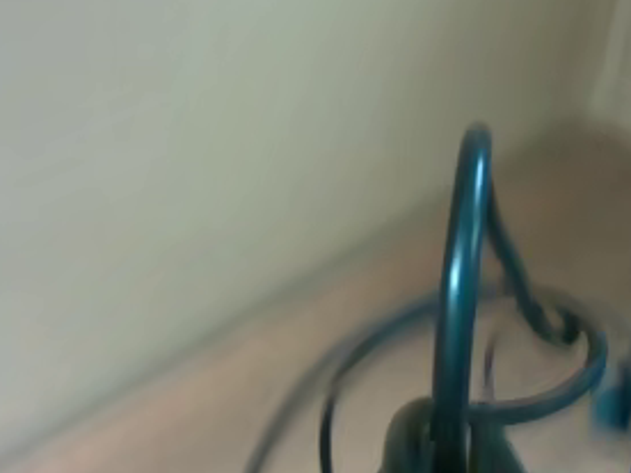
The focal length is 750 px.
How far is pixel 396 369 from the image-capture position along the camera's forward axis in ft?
2.107

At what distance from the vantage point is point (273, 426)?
0.606 m

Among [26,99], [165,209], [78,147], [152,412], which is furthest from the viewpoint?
[152,412]

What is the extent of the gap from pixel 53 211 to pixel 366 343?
0.282 m

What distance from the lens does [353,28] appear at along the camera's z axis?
23.82 inches

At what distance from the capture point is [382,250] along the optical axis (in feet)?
2.480

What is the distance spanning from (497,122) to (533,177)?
82 millimetres

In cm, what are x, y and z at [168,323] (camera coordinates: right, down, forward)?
(-11.4, 6.9, 63.9)

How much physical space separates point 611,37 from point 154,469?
0.713m

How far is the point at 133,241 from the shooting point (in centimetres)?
57.1

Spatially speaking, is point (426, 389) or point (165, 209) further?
point (426, 389)

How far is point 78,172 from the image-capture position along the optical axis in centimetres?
51.2

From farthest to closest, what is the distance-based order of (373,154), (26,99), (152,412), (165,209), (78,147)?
(373,154) → (152,412) → (165,209) → (78,147) → (26,99)

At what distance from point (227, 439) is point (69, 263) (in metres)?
0.178

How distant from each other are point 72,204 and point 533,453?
384 millimetres

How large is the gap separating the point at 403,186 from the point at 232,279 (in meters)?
0.209

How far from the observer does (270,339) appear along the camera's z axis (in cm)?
67.3

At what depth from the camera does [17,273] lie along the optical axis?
0.524m

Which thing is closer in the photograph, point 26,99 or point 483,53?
point 26,99

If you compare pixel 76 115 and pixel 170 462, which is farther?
pixel 170 462

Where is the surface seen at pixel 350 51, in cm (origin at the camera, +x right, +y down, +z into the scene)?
(3.1, -15.4, 61.7)

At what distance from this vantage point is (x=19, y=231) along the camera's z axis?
19.98 inches

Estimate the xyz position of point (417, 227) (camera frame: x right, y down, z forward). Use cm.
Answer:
(11.0, -1.0, 78.3)
